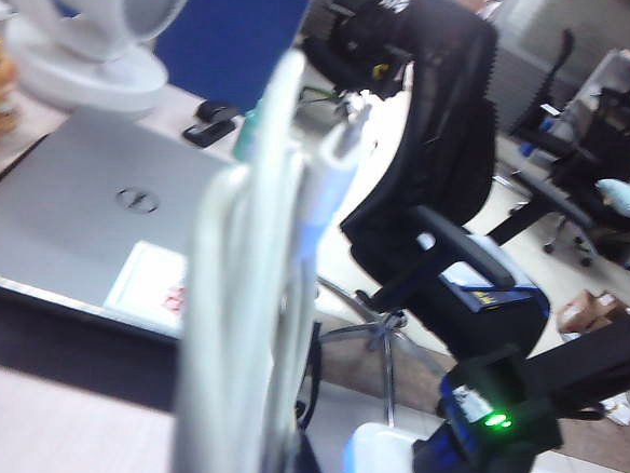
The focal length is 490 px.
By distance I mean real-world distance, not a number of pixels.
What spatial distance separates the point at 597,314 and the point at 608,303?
0.222 feet

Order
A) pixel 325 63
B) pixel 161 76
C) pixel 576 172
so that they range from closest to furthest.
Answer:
pixel 161 76 → pixel 325 63 → pixel 576 172

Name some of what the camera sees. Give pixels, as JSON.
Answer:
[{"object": "slim plug", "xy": [346, 148]}, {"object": "coiled strands", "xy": [261, 311]}]

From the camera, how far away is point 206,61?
216.4 cm

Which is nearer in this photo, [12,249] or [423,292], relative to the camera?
[12,249]

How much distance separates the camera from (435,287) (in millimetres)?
1183

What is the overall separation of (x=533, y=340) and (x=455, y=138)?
0.530 metres

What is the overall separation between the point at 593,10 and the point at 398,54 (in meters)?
1.723

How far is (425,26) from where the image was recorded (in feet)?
3.715

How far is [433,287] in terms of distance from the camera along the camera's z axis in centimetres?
118.8

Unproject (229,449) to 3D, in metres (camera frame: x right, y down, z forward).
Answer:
(-0.013, 0.032, 0.074)

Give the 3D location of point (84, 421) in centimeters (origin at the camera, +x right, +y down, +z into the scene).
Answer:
(-16.2, 13.0, 34.7)

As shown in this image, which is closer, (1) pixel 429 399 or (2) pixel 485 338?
(2) pixel 485 338

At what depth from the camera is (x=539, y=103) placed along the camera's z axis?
143.11 inches

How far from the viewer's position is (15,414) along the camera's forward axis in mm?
331

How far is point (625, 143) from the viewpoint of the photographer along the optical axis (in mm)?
2924

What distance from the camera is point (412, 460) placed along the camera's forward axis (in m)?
0.434

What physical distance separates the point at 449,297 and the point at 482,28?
64.6 cm
